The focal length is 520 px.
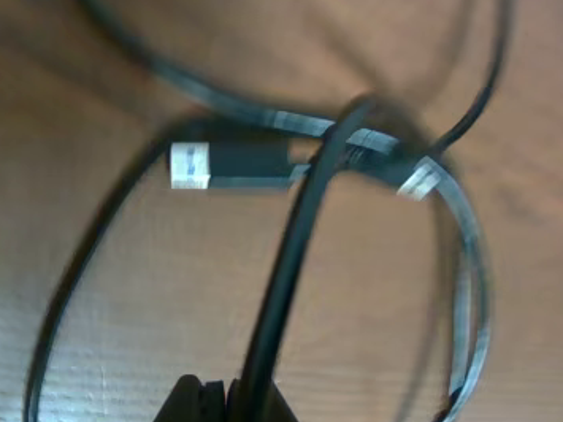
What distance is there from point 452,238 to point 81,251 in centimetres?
15.6

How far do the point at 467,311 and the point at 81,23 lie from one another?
0.648ft

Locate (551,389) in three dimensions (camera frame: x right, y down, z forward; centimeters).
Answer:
(13.7, 9.2, 27.6)

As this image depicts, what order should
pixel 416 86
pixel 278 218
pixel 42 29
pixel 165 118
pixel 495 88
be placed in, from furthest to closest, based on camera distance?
pixel 495 88 → pixel 416 86 → pixel 278 218 → pixel 165 118 → pixel 42 29

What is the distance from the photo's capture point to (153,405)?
172 millimetres

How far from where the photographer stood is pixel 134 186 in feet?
0.53

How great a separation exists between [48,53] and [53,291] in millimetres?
72

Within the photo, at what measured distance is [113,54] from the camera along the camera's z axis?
0.509ft

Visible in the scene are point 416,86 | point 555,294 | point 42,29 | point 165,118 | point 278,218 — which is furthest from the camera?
point 555,294

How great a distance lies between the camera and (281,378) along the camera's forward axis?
196mm

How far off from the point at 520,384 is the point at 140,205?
8.27 inches

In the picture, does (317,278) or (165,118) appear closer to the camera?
(165,118)

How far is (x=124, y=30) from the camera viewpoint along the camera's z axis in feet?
0.51

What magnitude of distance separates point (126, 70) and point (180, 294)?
0.07 metres

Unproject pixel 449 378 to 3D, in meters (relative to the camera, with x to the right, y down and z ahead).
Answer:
(0.075, 0.076, 0.240)

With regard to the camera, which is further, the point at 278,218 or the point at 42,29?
the point at 278,218

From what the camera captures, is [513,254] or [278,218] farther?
[513,254]

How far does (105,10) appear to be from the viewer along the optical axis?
0.15 meters

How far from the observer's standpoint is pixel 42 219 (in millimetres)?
149

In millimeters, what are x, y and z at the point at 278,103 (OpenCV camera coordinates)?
(-2, -38, 184)

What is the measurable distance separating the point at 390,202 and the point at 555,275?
11.2 centimetres

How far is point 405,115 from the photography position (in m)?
0.21

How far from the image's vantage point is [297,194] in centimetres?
18.8
